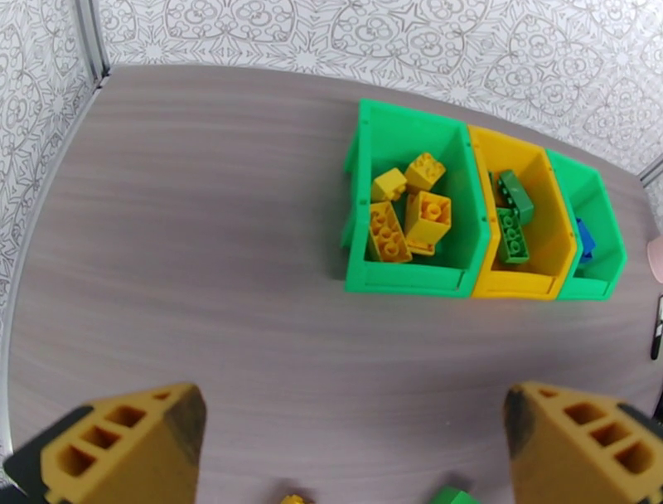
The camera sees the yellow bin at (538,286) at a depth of 32 cm.
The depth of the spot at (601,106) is 47 cm.
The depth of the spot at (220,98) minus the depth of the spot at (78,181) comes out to 9 cm.
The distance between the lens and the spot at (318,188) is 36 cm.
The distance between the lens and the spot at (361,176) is 28 cm.
